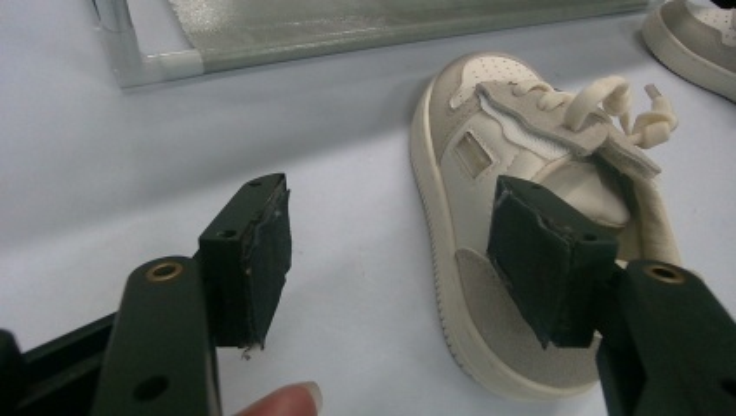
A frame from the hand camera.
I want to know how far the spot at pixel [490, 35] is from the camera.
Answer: It's about 0.267 metres away.
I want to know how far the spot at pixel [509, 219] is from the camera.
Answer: It's about 0.095 metres away.
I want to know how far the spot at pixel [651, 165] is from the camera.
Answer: It's about 0.119 metres away.
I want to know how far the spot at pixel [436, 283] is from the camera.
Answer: It's about 0.152 metres away.
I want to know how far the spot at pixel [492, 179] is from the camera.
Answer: It's about 0.124 metres away.
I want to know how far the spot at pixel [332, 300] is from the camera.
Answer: It's about 0.141 metres away.
